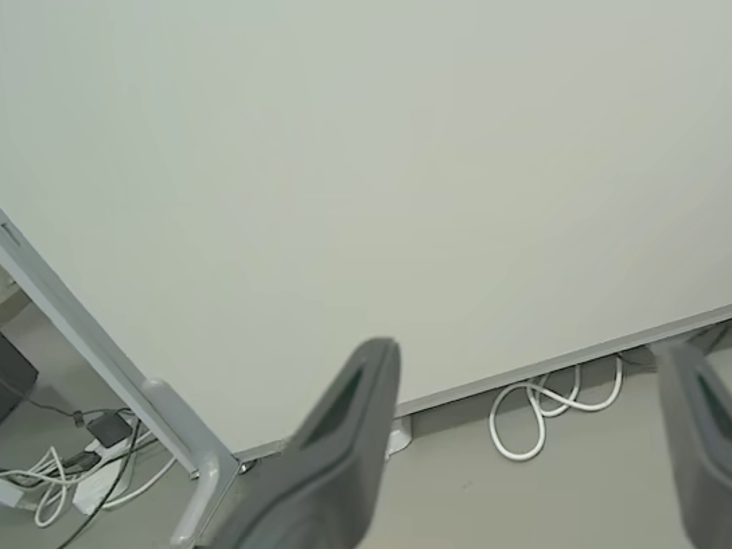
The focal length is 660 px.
In camera coordinates, the surface at column 616, row 224 has a depth of 71.1 cm.
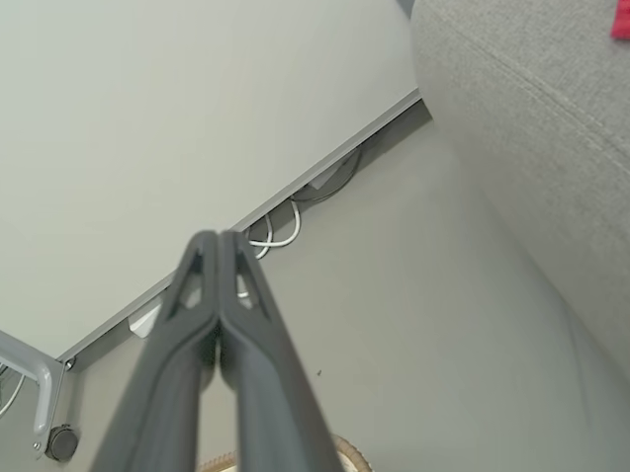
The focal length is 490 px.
In camera coordinates, the surface at column 579, row 22 has a depth of 26.8 cm.
